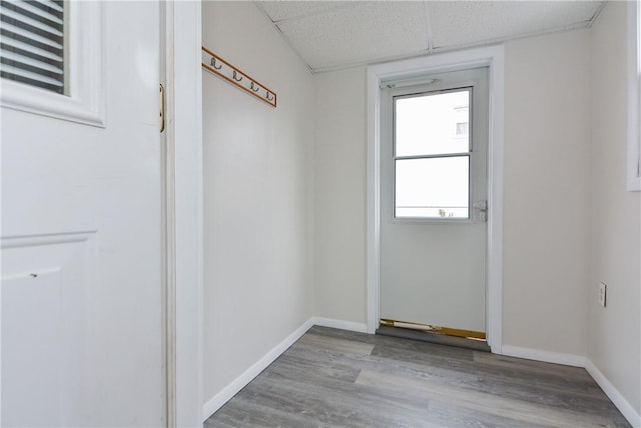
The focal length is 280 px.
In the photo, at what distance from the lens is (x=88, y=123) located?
19.8 inches

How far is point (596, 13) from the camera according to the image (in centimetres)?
167

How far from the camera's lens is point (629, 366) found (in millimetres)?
1340

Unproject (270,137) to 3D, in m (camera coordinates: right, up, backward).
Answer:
(-0.33, 0.51, -1.85)

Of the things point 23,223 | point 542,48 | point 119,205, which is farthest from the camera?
point 542,48

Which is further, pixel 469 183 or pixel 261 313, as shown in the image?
pixel 469 183

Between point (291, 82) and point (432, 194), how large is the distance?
143cm

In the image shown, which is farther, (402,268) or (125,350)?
(402,268)

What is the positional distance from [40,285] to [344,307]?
7.07 ft

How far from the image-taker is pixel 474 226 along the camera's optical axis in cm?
218

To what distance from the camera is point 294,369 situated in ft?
5.75

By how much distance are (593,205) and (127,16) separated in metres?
2.46

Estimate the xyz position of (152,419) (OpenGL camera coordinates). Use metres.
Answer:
(-0.38, -0.47, -0.63)

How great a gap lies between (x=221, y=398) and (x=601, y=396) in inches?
80.1

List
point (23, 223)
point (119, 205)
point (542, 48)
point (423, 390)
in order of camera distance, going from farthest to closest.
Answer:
1. point (542, 48)
2. point (423, 390)
3. point (119, 205)
4. point (23, 223)

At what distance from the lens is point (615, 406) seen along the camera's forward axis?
1420 mm

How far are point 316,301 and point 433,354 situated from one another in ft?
3.29

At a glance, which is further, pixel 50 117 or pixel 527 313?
pixel 527 313

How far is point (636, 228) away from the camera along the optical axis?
4.33 ft

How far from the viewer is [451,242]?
7.32 ft

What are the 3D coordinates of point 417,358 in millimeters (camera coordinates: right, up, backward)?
(666, -993, -1902)

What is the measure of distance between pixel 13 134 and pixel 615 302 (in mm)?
2375

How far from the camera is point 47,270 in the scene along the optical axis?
1.52 feet
